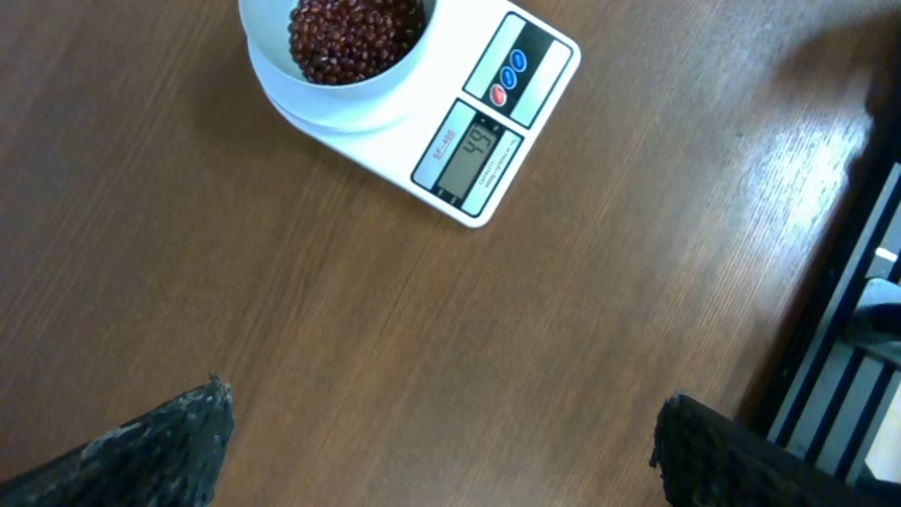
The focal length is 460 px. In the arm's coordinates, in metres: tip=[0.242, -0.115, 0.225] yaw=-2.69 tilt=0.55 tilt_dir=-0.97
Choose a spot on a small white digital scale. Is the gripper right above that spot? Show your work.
Small white digital scale: at (439, 133)
Spot straight below the gripper: (478, 331)
Error right in the image ~ -0.026 m
Error up in the image ~ 0.138 m
Image right, in the arm's axes = (cos(yaw), sin(yaw)) = (cos(-2.69), sin(-2.69)) = (-0.900, -0.436)
Image up, in the arm's axes = (-sin(yaw), cos(yaw)) = (0.436, -0.900)
Move = error right * image right + error up * image up = -0.026 * (-0.900, -0.436) + 0.138 * (0.436, -0.900) = (0.084, -0.113) m
Target = tip + move = (0.242, -0.115) + (0.084, -0.113) = (0.326, -0.228) m
Length of the move = sqrt(0.084**2 + (-0.113)**2) = 0.141 m
Lined up (within 0.02 m)? 0.141 >= 0.02, so no
